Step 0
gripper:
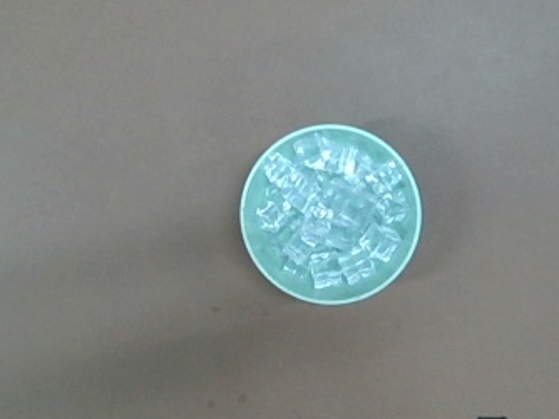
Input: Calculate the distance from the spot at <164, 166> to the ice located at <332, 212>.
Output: That's roughly 14.9cm.
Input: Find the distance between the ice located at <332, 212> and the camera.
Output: Its depth is about 49.6cm.
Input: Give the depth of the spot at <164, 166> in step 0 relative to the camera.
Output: Somewhere near 54.6cm.
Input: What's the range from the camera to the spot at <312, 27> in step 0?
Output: It's about 51.8cm away.
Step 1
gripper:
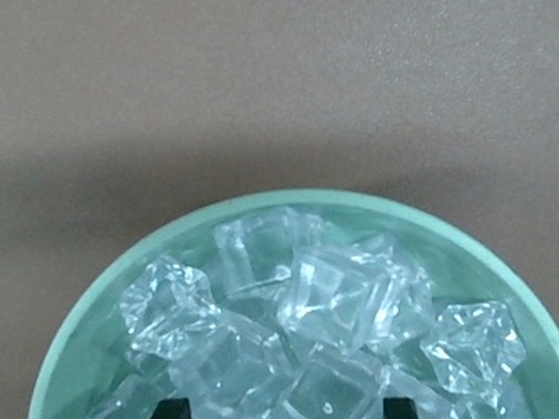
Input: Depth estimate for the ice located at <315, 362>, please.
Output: I'd say 17.2cm.
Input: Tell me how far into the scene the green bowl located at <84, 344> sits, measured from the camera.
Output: Estimated at 16.4cm.
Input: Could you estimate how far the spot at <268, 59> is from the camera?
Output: That's 19.5cm.
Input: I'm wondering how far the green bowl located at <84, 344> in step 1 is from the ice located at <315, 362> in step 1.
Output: That's roughly 5.8cm.
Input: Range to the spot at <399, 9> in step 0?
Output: About 50.8cm from the camera.
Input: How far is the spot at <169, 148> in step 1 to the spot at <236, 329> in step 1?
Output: Roughly 6.2cm in a straight line.
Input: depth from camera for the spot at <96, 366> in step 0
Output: 57.2cm from the camera.
